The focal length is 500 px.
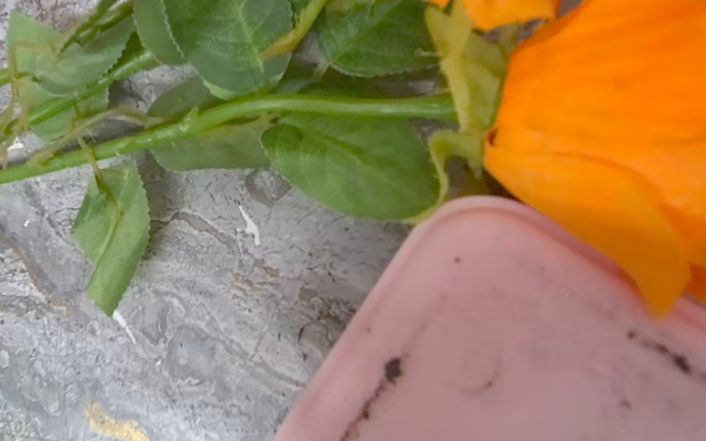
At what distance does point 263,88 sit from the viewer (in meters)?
0.14

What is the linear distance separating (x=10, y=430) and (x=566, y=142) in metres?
0.19

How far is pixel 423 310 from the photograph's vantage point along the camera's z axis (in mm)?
123

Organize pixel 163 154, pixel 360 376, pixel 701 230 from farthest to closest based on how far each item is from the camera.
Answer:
1. pixel 163 154
2. pixel 360 376
3. pixel 701 230

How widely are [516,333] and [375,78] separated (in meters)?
0.07

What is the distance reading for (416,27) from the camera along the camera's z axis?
140mm

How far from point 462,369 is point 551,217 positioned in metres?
0.04

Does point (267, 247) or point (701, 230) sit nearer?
point (701, 230)

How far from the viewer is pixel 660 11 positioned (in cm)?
10.0

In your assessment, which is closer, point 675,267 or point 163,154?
point 675,267

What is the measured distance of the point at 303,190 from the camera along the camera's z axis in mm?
138

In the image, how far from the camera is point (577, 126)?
0.10 m

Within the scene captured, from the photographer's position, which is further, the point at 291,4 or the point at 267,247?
the point at 267,247

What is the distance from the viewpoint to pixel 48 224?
16.6 centimetres

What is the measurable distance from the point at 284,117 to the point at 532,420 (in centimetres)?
8.7

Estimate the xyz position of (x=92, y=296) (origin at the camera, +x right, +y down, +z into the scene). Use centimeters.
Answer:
(-8.2, 2.2, 14.3)

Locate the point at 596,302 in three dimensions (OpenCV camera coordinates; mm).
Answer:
(46, 15, 120)

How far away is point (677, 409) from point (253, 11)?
123 mm

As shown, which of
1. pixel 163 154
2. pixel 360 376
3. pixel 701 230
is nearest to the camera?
pixel 701 230

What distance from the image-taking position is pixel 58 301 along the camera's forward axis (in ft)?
0.54

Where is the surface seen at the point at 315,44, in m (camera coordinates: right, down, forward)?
(-0.012, -0.049, 0.150)

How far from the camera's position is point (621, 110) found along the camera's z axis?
10.1 cm

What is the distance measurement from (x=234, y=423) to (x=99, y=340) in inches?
2.16
